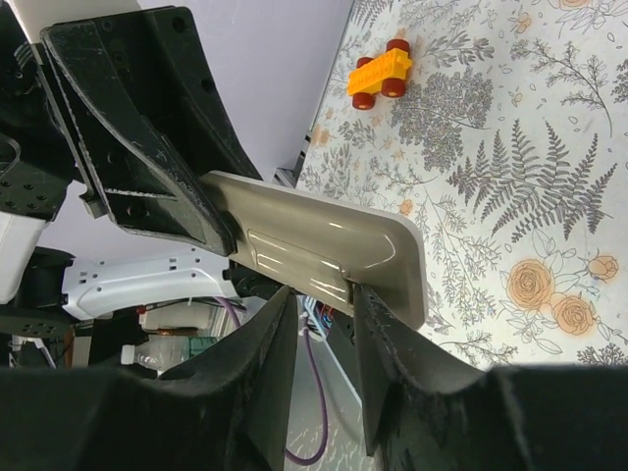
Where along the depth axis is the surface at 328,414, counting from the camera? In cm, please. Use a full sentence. The surface at 328,414 has a depth from the camera of 55.8 centimetres.
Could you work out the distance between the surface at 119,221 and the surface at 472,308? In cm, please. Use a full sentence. The Euclidean distance from the surface at 119,221 to the surface at 472,308 measures 29.5 centimetres.
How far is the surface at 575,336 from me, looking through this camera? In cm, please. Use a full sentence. The camera is separated from the surface at 575,336 by 29.1 centimetres.
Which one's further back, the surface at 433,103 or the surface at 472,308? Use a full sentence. Measured from the camera, the farther of the surface at 433,103 and the surface at 472,308 is the surface at 433,103.
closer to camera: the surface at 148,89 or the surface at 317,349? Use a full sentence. Looking at the surface at 148,89 and the surface at 317,349, what sits nearer the lens is the surface at 148,89.
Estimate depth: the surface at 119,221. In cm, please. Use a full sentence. By my estimate, the surface at 119,221 is 22.9 centimetres from the camera.
